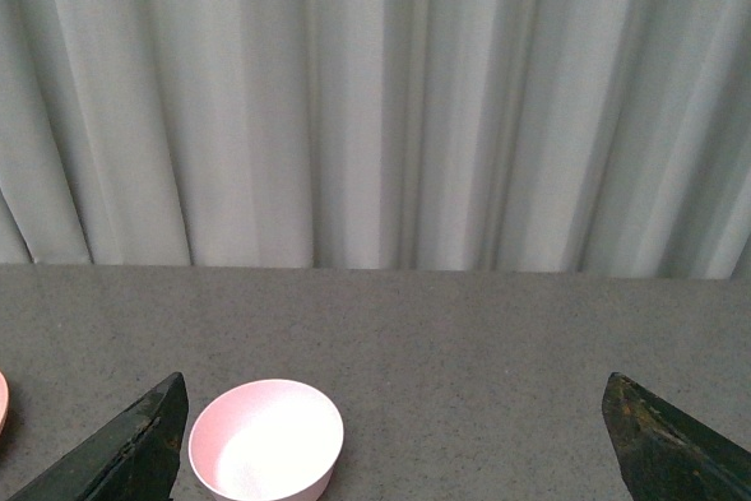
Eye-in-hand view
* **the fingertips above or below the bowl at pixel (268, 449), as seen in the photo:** above
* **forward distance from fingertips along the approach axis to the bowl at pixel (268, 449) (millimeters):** 228
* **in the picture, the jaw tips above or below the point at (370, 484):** above
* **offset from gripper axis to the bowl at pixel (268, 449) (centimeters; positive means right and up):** -7.4, -28.6
